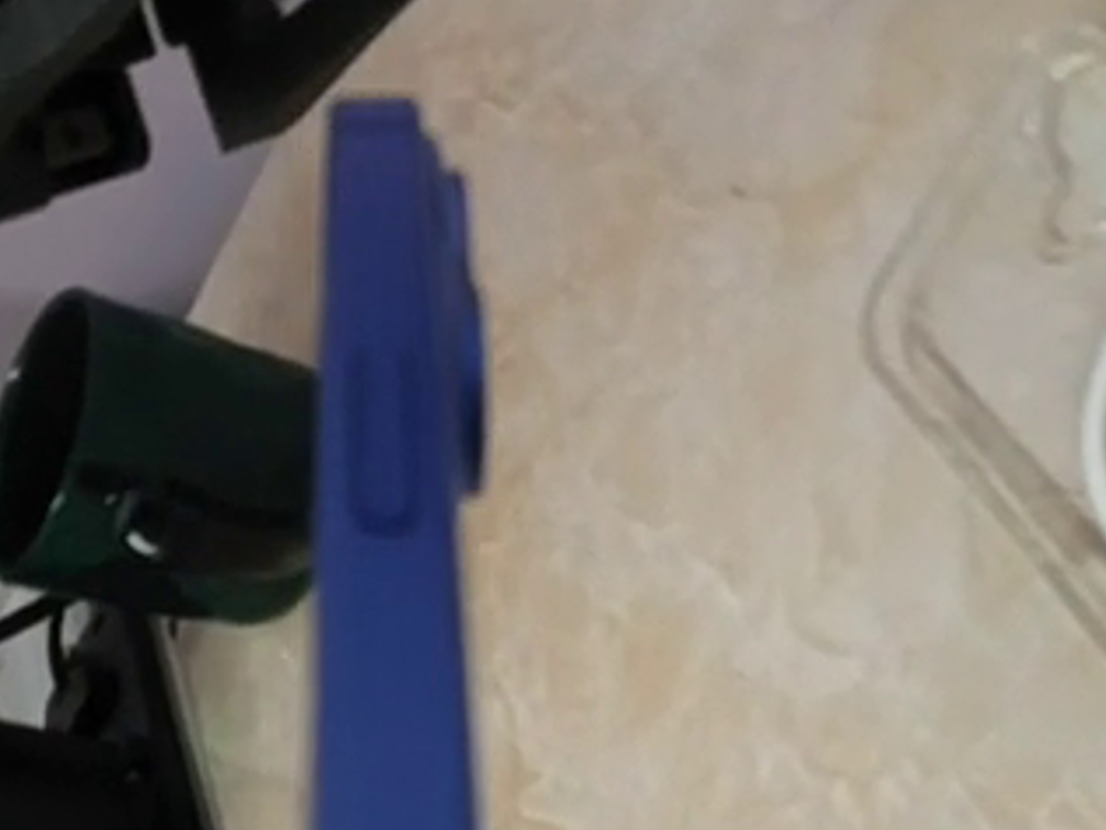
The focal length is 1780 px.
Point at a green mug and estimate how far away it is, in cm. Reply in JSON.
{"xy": [145, 485], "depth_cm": 48.1}
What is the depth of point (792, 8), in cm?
39.9
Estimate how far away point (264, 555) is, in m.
0.505
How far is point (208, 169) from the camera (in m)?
0.696
